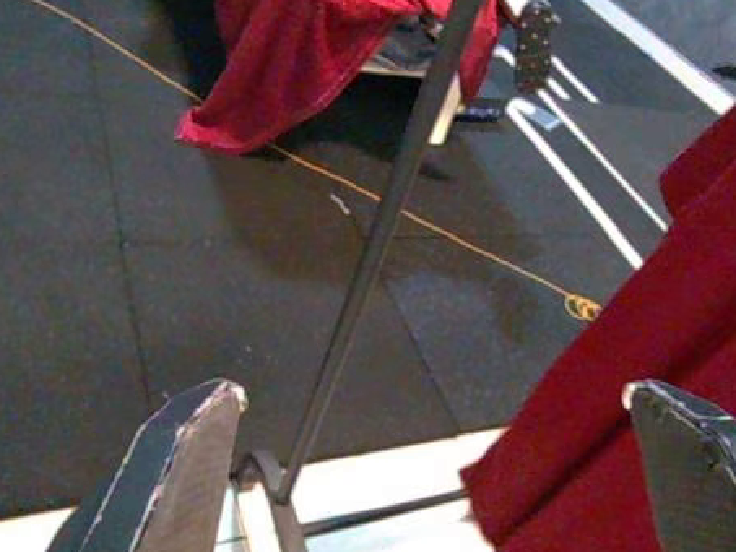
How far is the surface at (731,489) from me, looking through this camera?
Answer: 0.078 m
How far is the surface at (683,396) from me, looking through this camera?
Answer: 0.102 m
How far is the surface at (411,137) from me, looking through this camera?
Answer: 0.503 m
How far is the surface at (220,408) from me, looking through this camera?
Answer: 0.099 m
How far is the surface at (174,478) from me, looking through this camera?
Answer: 0.081 m
